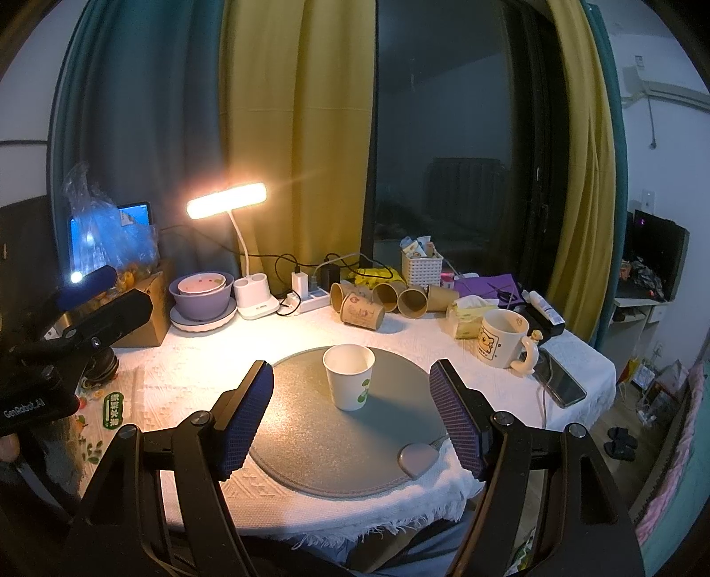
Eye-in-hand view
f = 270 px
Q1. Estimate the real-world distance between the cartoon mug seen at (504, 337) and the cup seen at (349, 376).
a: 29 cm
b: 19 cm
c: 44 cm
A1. a

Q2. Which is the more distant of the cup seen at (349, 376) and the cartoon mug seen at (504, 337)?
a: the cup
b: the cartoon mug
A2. b

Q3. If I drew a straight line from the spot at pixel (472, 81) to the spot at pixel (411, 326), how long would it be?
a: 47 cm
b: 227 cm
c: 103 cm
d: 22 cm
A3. c

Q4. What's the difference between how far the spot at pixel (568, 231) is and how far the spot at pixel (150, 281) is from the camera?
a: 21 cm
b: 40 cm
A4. b

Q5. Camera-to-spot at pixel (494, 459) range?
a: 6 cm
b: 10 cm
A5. a

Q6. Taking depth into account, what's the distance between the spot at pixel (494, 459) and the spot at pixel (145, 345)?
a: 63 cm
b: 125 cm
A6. a

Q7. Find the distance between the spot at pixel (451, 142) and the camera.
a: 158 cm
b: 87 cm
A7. b

